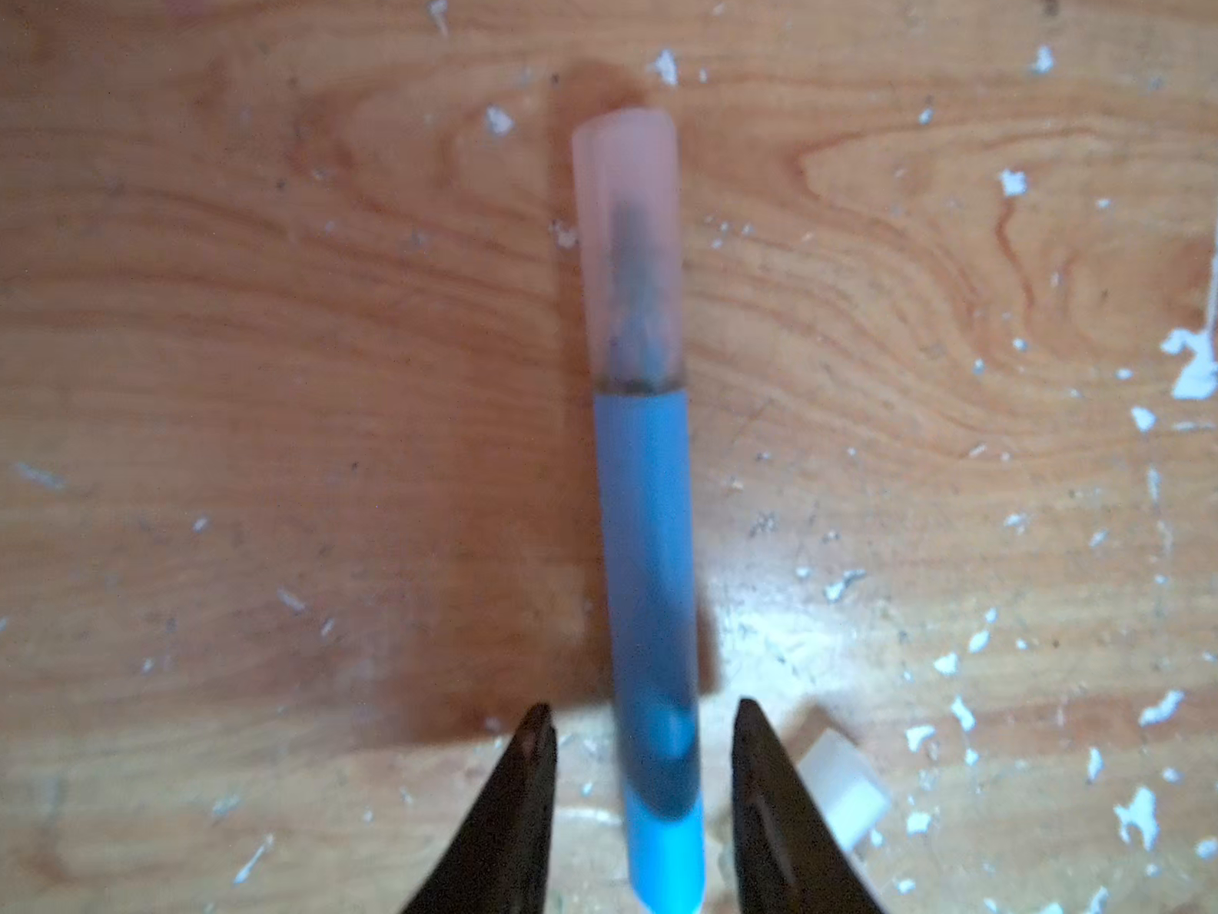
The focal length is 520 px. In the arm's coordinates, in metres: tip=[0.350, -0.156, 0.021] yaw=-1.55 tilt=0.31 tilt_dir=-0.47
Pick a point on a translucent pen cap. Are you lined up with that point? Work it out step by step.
Translucent pen cap: pixel (618, 304)
Where the gripper would land: (629, 734)
Error right in the picture ≈ -0.002 m
Error up in the picture ≈ 0.071 m
Picture right, in the arm's axes = (cos(yaw), sin(yaw)) = (cos(-1.55), sin(-1.55)) = (0.021, -1.000)
Picture up, in the arm's axes = (-sin(yaw), cos(yaw)) = (1.000, 0.021)
Move = error right · picture right + error up · picture up = -0.002 · (0.021, -1.000) + 0.071 · (1.000, 0.021) = (0.071, 0.003) m
Goal = tip + move = (0.350, -0.156) + (0.071, 0.003) = (0.421, -0.153) m
Distance to move = √(0.071² + 0.003²) = 0.071 m
Lined up (within 0.02 m)? 0.071 ≥ 0.02, so no
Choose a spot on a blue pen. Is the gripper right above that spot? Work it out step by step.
Blue pen: pixel (628, 185)
Where the gripper would land: (629, 734)
Error right in the picture ≈ 0.000 m
Error up in the picture ≈ 0.087 m
Picture right, in the arm's axes = (cos(yaw), sin(yaw)) = (cos(-1.55), sin(-1.55)) = (0.021, -1.000)
Picture up, in the arm's axes = (-sin(yaw), cos(yaw)) = (1.000, 0.021)
Move = error right · picture right + error up · picture up = 0.000 · (0.021, -1.000) + 0.087 · (1.000, 0.021) = (0.087, 0.002) m
Goal = tip + move = (0.350, -0.156) + (0.087, 0.002) = (0.437, -0.154) m
Distance to move = √(0.087² + 0.002²) = 0.087 m
Lined up (within 0.02 m)? 0.087 ≥ 0.02, so no
